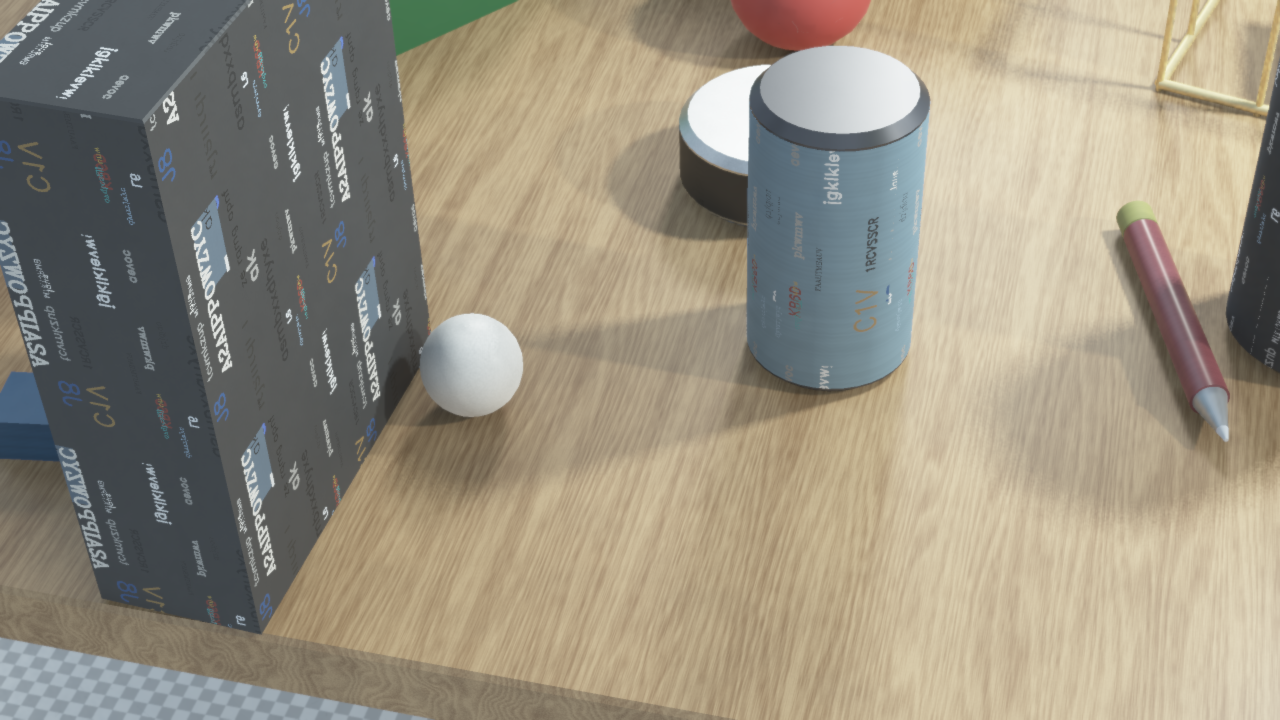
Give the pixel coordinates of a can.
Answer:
[834,215]

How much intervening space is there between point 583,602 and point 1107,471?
0.670 feet

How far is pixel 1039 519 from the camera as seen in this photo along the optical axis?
72.1cm

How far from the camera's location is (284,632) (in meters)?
0.69

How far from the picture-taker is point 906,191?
72.1 centimetres

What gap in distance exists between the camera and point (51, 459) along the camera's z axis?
758 millimetres

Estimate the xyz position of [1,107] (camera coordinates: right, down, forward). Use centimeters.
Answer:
(-18.1, -7.2, 56.1)

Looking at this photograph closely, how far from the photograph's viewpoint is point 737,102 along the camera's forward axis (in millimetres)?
870

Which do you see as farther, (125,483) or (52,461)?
(52,461)

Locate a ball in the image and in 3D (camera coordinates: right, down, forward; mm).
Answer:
(471, 365), at (-64, 2, 744)

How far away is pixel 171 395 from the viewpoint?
620 mm

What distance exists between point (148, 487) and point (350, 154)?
5.29 inches

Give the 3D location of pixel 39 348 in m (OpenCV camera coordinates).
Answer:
(-0.190, -0.004, 0.624)

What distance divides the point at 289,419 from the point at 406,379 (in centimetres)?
10.7

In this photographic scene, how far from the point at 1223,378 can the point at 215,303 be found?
38.6 centimetres

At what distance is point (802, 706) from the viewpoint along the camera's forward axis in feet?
2.16

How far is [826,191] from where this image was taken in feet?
2.33

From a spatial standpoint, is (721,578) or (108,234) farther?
(721,578)

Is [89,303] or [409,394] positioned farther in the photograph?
[409,394]
